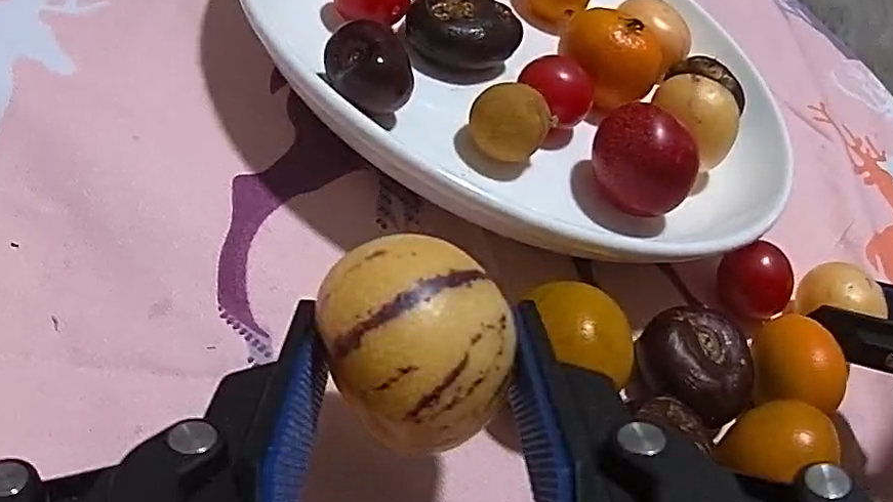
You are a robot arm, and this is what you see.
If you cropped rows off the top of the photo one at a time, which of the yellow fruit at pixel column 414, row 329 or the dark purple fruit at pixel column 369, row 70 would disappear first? The dark purple fruit
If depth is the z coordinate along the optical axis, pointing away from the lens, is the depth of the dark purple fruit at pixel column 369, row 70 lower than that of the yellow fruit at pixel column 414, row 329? No
